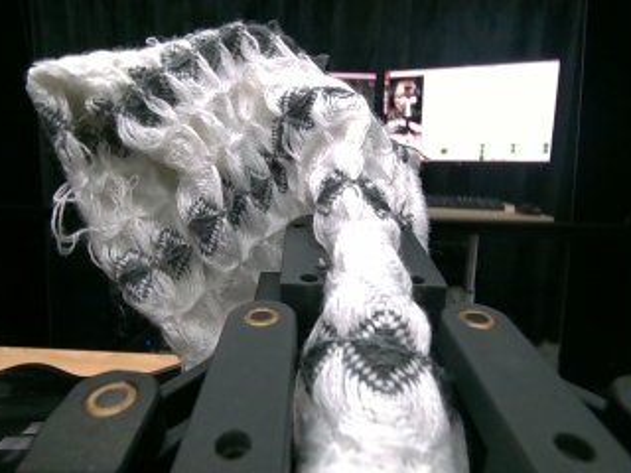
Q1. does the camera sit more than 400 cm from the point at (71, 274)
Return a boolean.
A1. false

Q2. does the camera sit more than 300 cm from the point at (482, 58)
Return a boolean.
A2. false

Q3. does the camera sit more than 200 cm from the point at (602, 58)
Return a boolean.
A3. false

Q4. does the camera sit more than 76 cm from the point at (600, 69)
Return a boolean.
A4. true

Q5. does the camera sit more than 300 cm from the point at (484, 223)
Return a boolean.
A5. false

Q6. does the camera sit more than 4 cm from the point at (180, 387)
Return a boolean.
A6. true

